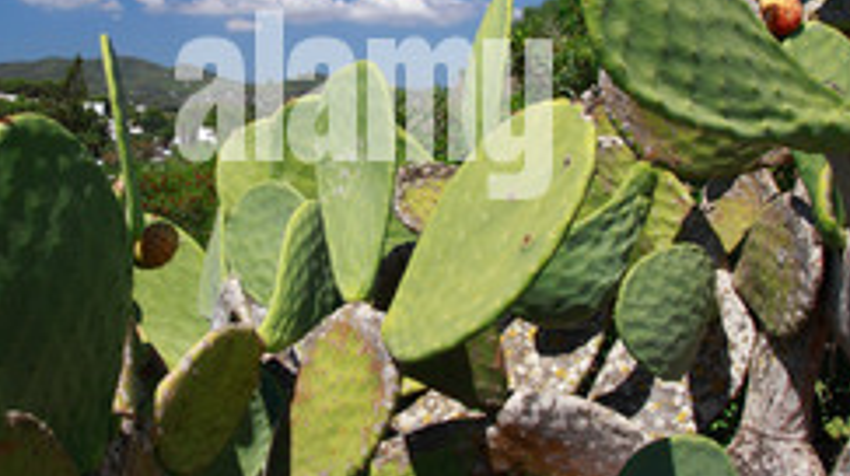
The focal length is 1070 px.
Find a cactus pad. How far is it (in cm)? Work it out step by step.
Position in the image: (54, 281)
Endpoints: (29, 117), (82, 467)
Size in the image = √((82 − 29)² + (467 − 117)²) = 354 px
Actual size ≈ 34.0 cm
Distance = focal length × actual size / size in the image = 1070 × 34.0 / 354 = 102.8 cm
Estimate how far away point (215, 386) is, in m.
1.103
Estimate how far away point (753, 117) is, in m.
1.038
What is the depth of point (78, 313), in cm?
105.5
